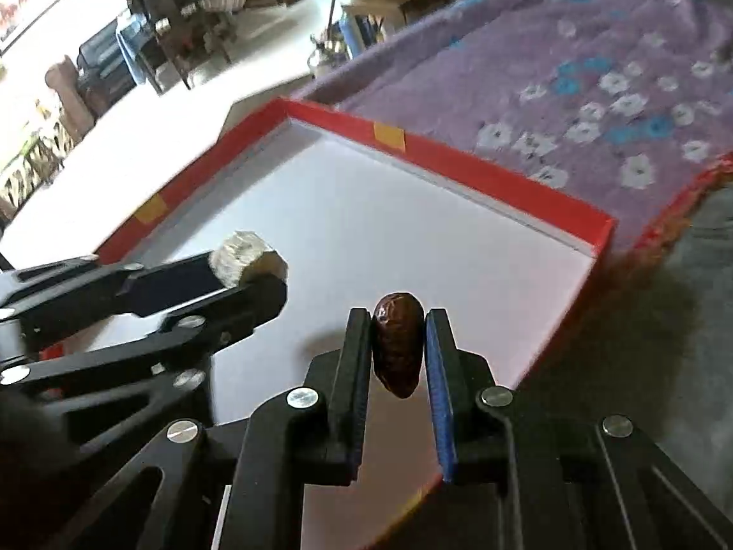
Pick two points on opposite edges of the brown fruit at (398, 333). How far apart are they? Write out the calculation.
Actual span ≈ 3.3 cm
Edge pixels: (398, 293), (398, 397)
Span in pixels = 397 − 293 = 104 px
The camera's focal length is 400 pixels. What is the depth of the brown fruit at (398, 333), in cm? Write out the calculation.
Distance = focal length × actual span / span in pixels = 400 × 3.3 / 104 = 12.7 cm
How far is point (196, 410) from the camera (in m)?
0.081
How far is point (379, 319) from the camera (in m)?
0.120
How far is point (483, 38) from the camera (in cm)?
31.6
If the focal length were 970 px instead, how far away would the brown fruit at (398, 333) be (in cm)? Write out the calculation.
Distance = focal length × actual span / span in pixels = 970 × 3.3 / 104 = 30.8 cm
